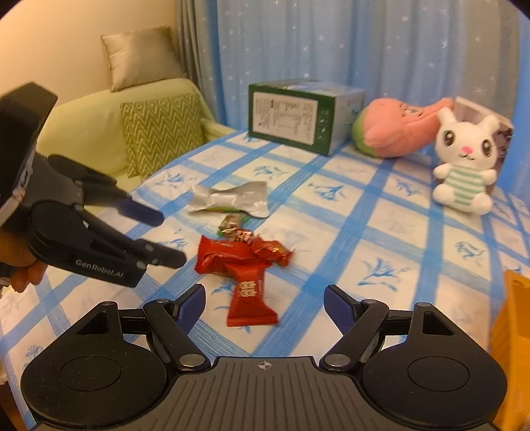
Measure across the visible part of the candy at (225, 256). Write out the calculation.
Physical span ≈ 3.3 cm
Edges: (223, 273), (228, 241)
Apparent span = √((228 - 223)² + (273 - 241)²) = 32 px
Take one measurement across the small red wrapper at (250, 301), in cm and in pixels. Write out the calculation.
Physical span ≈ 5.8 cm
Edges: (249, 261), (252, 325)
Apparent span = √((252 - 249)² + (325 - 261)²) = 64 px
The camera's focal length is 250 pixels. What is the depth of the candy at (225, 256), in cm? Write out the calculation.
Distance = focal length × physical span / apparent span = 250 × 3.3 / 32 = 25.8 cm
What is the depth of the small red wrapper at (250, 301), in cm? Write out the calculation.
Distance = focal length × physical span / apparent span = 250 × 5.8 / 64 = 22.7 cm
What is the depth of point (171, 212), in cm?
34.2
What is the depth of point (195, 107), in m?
1.09
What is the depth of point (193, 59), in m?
1.15
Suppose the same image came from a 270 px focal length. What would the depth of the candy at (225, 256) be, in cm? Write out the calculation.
Distance = focal length × physical span / apparent span = 270 × 3.3 / 32 = 27.8 cm
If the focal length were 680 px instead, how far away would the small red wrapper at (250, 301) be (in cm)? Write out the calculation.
Distance = focal length × physical span / apparent span = 680 × 5.8 / 64 = 61.6 cm
